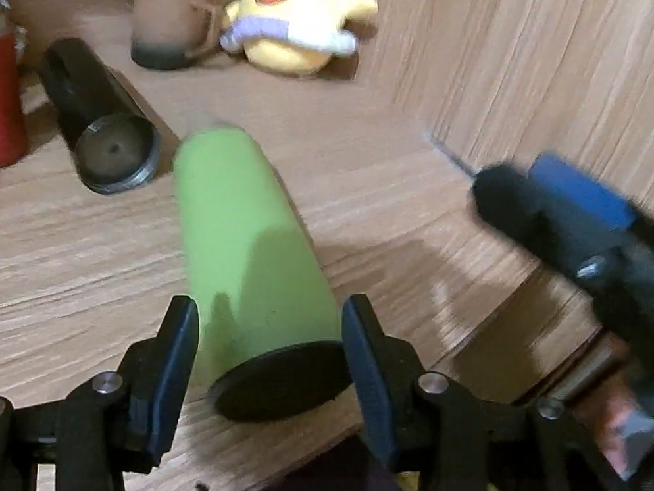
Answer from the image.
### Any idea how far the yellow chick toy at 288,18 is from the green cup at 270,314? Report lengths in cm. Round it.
It's about 39 centimetres.

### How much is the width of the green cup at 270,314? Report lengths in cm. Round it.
6 centimetres wide.

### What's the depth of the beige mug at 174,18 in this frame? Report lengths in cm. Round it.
Looks like 41 centimetres.

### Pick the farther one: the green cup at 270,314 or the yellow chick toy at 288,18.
The more distant is the yellow chick toy.

